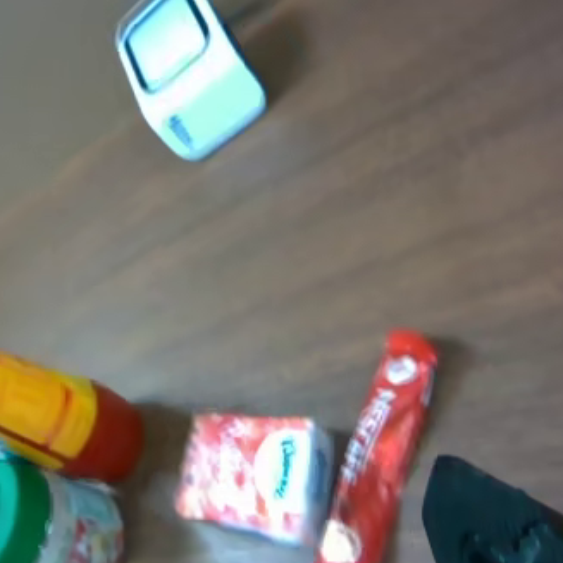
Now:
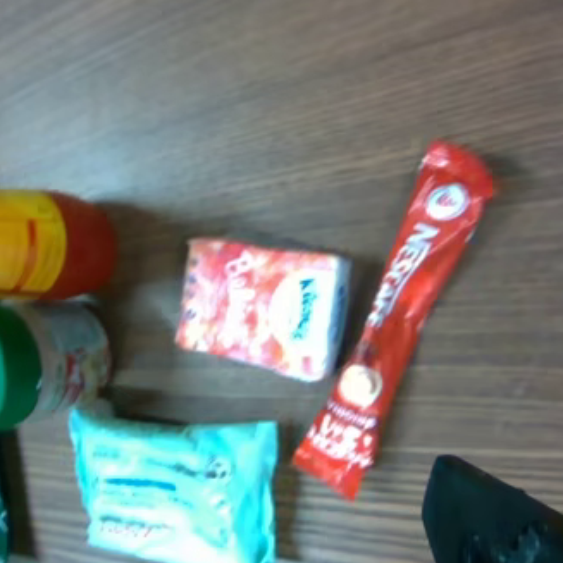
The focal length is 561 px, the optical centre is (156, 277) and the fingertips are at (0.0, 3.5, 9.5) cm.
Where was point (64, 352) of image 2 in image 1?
[76, 516]
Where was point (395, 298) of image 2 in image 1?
[367, 457]
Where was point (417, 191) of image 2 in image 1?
[379, 366]
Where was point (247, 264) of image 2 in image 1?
[238, 430]
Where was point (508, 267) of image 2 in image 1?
[466, 428]
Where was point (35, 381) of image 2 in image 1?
[40, 527]
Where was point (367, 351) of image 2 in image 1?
[343, 508]
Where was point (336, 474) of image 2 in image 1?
out of view
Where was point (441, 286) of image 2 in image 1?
[410, 448]
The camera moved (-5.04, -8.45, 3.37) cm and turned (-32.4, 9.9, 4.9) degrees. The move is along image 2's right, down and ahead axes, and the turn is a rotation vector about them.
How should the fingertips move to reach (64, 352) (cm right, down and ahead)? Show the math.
Same point in image 1: (76, 516)
Lens distortion: small
Corrected for the turn = (76, 516) rotated by (32.4, -9.9, -4.9) degrees = (-12, 197)
Parallax in y = 197 - 352 = -155 px
Pixels from centre = 197 - 277 = -80 px
Depth = (focal length · move down - pixels from centre · move ahead) / parallax = (561 · (-8.45) - (-80) · 3.37) / (-155) = (-4740.45 - (-269.6)) / (-155) = -4470.85 / (-155) = 28.8 cm
Right of the camera = (x - centre x) · depth / focal length = (64 - 156) · 28.8 / 561 = -4.7 cm
Down from the camera = (y - centre y) · depth / focal length = (352 - 277) · 28.8 / 561 = 3.9 cm
Offset = (right, down, depth) - fingertips = (-4.7, 3.9, 28.8) - (0.0, 3.5, 9.5) = (-4.7, 0.4, 19.3) cm
If I closed now, would that point be between the fingertips? no
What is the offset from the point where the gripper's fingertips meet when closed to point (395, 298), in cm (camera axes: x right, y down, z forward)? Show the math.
Same point in image 1: (367, 457)
Lens distortion: small
Corrected for the turn = (367, 457) rotated by (32.4, -9.9, -4.9) degrees = (259, 116)
Parallax in y = 116 - 298 = -182 px
Pixels from centre = 116 - 277 = -161 px
Depth = (focal length · move down - pixels from centre · move ahead) / parallax = (561 · (-8.45) - (-161) · 3.37) / (-182) = (-4740.45 - (-542.57)) / (-182) = -4197.88 / (-182) = 23.1 cm
Right of the camera = (x - centre x) · depth / focal length = (395 - 156) · 23.1 / 561 = 9.8 cm
Down from the camera = (y - centre y) · depth / focal length = (298 - 277) · 23.1 / 561 = 0.9 cm
Offset = (right, down, depth) - fingertips = (9.8, 0.9, 23.1) - (0.0, 3.5, 9.5) = (9.8, -2.6, 13.6) cm
If I closed now, would that point be between the fingertips? no
